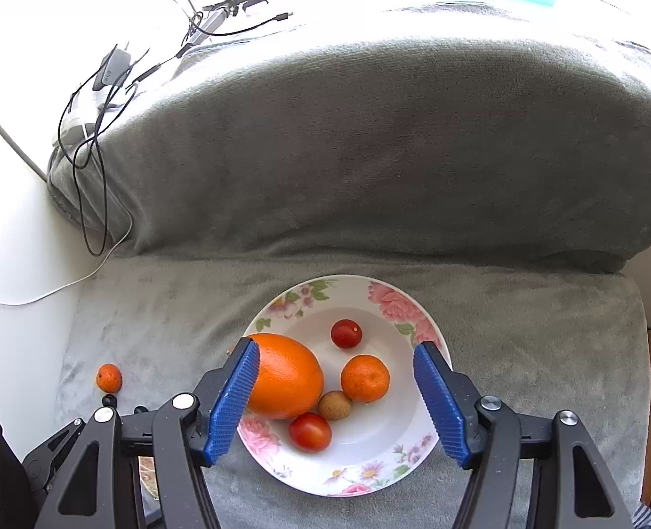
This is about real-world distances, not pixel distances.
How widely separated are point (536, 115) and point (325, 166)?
0.153m

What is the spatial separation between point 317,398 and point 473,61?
23.9 cm

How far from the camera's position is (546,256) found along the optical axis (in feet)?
0.708

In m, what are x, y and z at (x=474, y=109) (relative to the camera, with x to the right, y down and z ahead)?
(0.085, -0.090, 0.133)

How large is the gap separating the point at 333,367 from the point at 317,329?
36 millimetres

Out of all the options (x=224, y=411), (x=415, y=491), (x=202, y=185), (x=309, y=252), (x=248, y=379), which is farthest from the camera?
(x=309, y=252)

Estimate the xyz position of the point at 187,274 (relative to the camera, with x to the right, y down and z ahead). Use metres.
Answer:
(-0.176, 0.012, 0.342)

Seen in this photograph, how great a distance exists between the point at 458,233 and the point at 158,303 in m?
0.357

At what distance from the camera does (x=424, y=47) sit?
11.4 centimetres

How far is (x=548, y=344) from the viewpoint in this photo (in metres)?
0.186

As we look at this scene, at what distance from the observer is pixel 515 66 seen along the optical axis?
0.329ft

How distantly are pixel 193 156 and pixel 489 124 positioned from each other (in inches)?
9.01

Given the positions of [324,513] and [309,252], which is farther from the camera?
[309,252]

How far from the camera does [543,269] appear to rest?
0.222 m

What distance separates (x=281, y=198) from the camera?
258mm

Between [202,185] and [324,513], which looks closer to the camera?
[324,513]

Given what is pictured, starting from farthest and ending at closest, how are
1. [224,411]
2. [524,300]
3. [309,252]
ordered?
[309,252], [524,300], [224,411]

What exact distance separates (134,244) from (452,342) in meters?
0.498

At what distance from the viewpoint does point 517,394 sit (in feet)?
0.585

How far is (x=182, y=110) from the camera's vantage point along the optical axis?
179 millimetres

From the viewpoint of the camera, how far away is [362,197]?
0.752 ft

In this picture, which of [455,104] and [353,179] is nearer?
[455,104]

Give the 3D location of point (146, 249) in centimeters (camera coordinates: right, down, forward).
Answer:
(-29.0, -2.5, 40.6)
